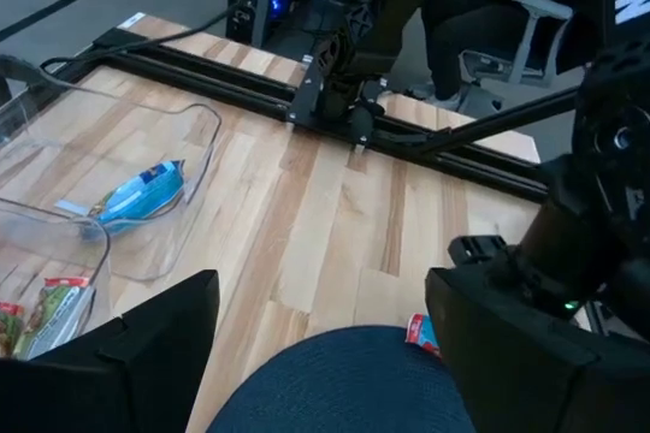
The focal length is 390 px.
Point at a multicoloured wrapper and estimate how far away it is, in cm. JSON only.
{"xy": [66, 292], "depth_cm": 32.7}
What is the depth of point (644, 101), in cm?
20.1
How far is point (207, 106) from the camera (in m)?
0.576
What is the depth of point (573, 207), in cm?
24.3
